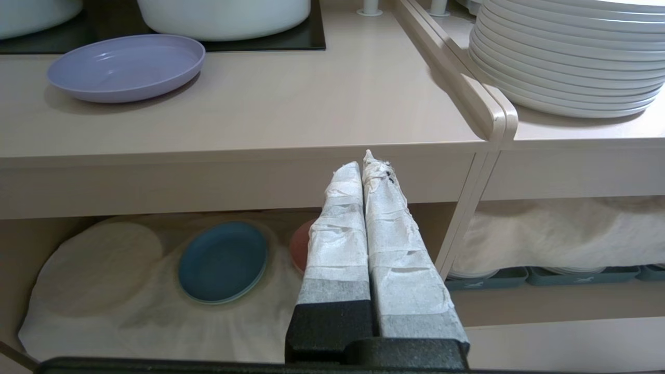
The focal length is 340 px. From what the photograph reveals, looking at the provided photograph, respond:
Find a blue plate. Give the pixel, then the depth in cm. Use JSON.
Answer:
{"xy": [223, 262], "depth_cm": 71.6}

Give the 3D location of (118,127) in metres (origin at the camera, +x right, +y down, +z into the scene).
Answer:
(-0.242, -0.068, 0.368)

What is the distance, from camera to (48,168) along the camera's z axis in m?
0.341

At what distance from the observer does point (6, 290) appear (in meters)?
0.622

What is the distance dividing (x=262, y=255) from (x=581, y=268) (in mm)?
709

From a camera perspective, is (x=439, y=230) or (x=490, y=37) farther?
(x=439, y=230)

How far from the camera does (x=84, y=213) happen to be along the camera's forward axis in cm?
39.5

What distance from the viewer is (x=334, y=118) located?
387 mm

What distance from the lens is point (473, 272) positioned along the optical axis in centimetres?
68.0

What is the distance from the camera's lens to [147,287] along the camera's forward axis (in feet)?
2.271

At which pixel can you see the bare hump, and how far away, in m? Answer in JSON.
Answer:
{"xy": [99, 267], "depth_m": 0.714}

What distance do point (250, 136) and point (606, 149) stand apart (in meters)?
0.404

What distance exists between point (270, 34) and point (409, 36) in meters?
0.241

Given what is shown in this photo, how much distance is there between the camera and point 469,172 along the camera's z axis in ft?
1.292

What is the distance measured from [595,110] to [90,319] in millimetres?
881

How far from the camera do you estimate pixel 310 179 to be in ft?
1.230

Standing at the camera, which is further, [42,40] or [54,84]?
[42,40]

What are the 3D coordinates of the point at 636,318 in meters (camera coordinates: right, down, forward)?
(0.675, 0.291, 0.745)

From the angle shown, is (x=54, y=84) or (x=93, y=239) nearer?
(x=54, y=84)
